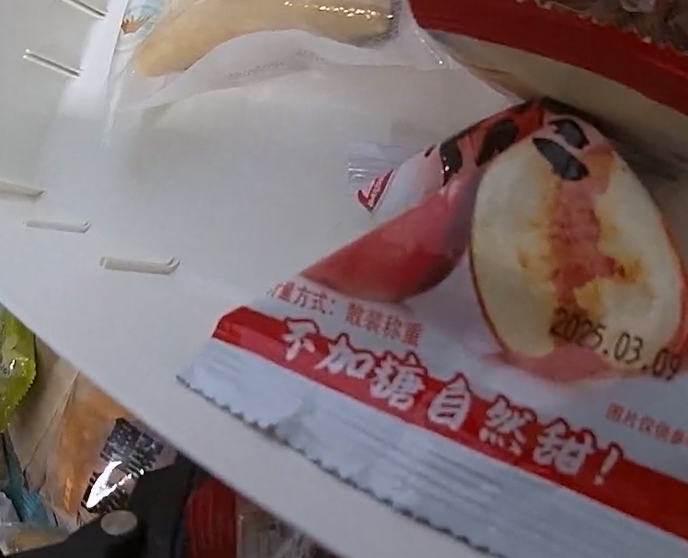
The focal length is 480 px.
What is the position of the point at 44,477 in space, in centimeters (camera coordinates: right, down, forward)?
(-14.0, 9.4, 18.2)

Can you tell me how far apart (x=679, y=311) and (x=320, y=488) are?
5.4 cm

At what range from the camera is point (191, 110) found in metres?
0.181

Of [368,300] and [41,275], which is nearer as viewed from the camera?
[368,300]

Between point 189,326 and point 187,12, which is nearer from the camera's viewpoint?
point 189,326

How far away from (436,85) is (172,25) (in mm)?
89

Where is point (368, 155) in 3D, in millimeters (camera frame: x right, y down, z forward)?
(8, -39, 150)

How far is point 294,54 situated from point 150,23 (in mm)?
54

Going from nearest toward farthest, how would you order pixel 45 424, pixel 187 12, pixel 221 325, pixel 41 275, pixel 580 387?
1. pixel 580 387
2. pixel 221 325
3. pixel 41 275
4. pixel 187 12
5. pixel 45 424

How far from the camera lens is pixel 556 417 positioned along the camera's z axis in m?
0.058

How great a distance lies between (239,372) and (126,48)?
139 mm

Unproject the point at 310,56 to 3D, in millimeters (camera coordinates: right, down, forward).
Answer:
(-9, -75, 149)

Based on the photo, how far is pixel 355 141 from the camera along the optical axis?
15.2 cm

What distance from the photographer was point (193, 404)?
7.1cm

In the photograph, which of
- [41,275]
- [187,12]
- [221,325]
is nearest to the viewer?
[221,325]

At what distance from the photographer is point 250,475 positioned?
0.190ft

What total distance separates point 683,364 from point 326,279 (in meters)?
0.056

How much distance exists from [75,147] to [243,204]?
0.116 meters

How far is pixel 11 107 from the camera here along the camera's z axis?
0.191 meters

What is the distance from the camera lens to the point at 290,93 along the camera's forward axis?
6.44 inches

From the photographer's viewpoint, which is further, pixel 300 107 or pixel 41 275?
pixel 300 107

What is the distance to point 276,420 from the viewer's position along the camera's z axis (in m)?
0.069

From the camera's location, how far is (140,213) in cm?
18.2
